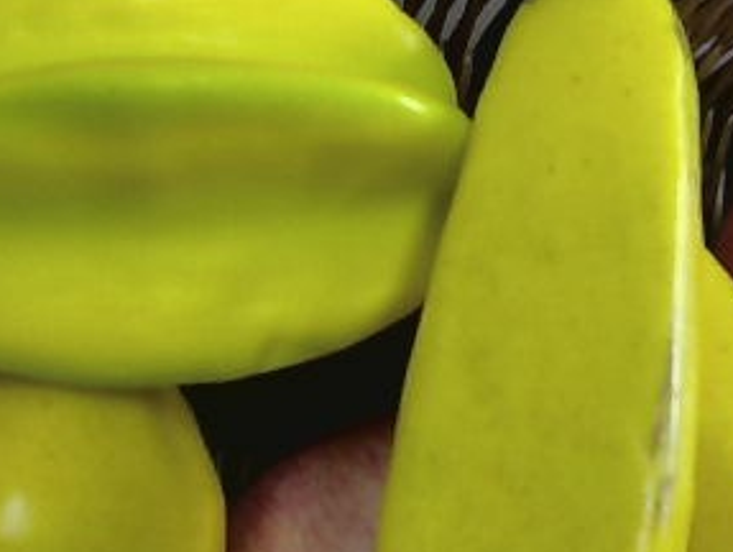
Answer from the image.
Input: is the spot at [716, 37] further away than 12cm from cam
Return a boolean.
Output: True
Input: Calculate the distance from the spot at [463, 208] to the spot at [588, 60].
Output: 3.1cm
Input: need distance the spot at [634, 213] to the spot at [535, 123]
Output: 2.0cm
